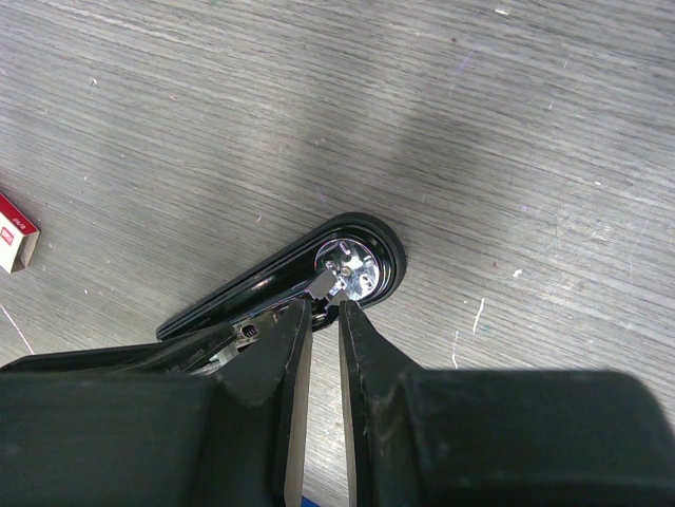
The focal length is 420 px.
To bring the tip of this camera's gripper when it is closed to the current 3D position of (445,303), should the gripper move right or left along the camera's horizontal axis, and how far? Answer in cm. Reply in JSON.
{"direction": "right", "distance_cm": 5.1}

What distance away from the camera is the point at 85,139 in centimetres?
21.2

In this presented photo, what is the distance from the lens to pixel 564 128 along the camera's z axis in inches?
5.38

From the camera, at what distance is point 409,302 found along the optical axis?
7.19 inches

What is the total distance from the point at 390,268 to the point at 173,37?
0.437 feet

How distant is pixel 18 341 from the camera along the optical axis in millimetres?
315

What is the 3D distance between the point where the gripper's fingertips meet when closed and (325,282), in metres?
0.019

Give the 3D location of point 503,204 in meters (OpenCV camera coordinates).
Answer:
(0.064, -0.020, 0.153)

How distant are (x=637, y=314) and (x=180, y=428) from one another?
0.567 ft

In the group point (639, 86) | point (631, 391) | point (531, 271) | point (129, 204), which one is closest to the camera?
point (631, 391)

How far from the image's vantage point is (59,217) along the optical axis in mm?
242

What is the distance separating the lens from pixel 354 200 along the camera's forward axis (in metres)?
0.173

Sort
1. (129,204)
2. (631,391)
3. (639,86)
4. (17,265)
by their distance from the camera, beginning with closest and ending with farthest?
1. (631,391)
2. (639,86)
3. (129,204)
4. (17,265)

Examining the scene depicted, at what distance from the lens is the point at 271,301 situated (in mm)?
169

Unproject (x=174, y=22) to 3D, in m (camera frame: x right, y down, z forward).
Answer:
(-0.065, -0.098, 0.170)

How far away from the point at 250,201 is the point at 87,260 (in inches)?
5.02

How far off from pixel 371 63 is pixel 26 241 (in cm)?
23.2

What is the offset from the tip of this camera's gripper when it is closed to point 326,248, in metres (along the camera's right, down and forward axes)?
(0.000, -0.022, 0.026)

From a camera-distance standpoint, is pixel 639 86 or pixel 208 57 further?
pixel 208 57

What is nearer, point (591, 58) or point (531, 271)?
point (591, 58)

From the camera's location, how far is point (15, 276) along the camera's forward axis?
28.2 centimetres

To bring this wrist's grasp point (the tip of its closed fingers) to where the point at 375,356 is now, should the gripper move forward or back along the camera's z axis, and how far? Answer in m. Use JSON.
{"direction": "back", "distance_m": 0.059}

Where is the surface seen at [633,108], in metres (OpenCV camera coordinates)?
(0.094, -0.047, 0.128)

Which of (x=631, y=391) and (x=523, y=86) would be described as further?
(x=523, y=86)

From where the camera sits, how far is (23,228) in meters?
0.245

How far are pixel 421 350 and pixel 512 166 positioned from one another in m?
0.090

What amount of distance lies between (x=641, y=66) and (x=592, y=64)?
0.52 inches
